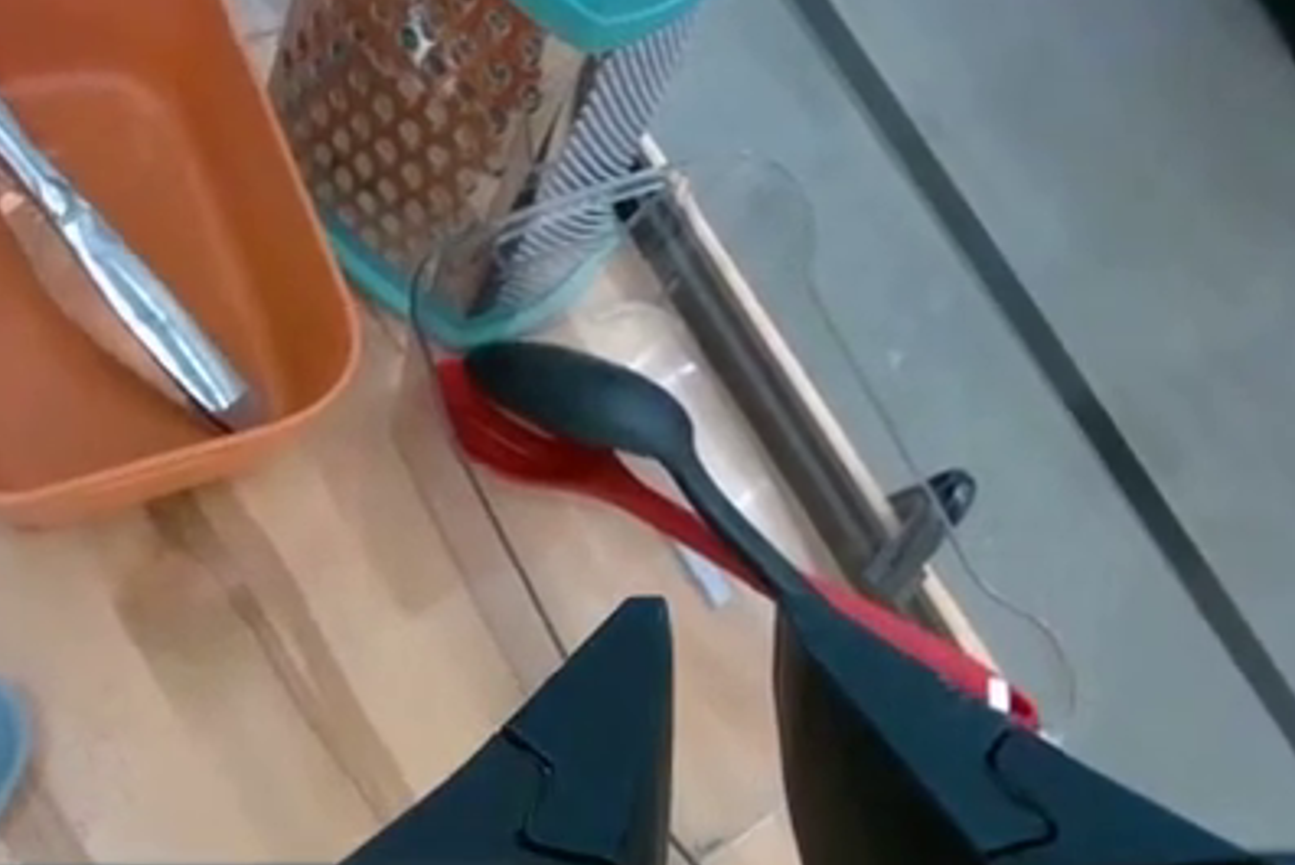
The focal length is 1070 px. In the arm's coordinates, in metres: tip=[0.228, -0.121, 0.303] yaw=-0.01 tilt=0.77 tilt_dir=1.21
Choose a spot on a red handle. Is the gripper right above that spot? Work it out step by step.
Red handle: pixel (680, 510)
Where the gripper would land: (397, 807)
Offset right in the picture ≈ 0.095 m
Offset up in the picture ≈ 0.111 m
Picture right, in the arm's axes = (cos(yaw), sin(yaw)) = (cos(-0.01), sin(-0.01)) = (1.000, -0.010)
Picture up, in the arm's axes = (-sin(yaw), cos(yaw)) = (0.010, 1.000)
Move = offset right × picture right + offset up × picture up = 0.095 × (1.000, -0.010) + 0.111 × (0.010, 1.000) = (0.096, 0.110) m
Target = tip + move = (0.228, -0.121) + (0.096, 0.110) = (0.324, -0.011) m
Length of the move = √(0.096² + 0.110²) = 0.146 m
Lined up (within 0.02 m)? 0.146 ≥ 0.02, so no
